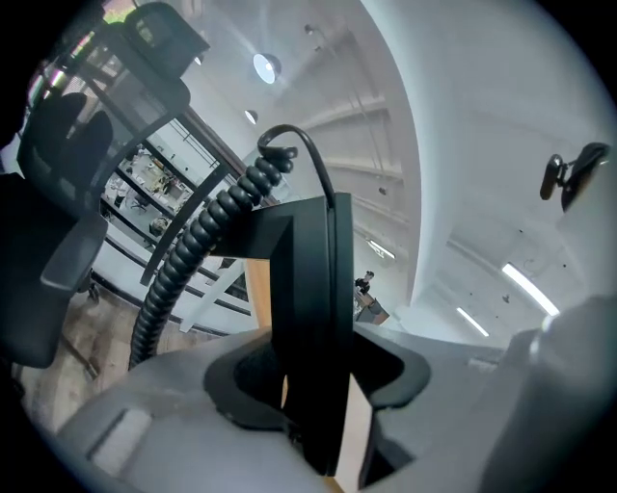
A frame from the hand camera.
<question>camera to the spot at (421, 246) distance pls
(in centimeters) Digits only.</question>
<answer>197</answer>
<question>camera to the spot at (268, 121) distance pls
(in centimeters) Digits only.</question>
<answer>420</answer>
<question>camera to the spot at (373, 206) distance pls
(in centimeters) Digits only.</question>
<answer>472</answer>
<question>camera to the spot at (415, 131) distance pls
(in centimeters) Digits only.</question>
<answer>80</answer>
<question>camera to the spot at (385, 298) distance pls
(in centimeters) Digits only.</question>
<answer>529</answer>
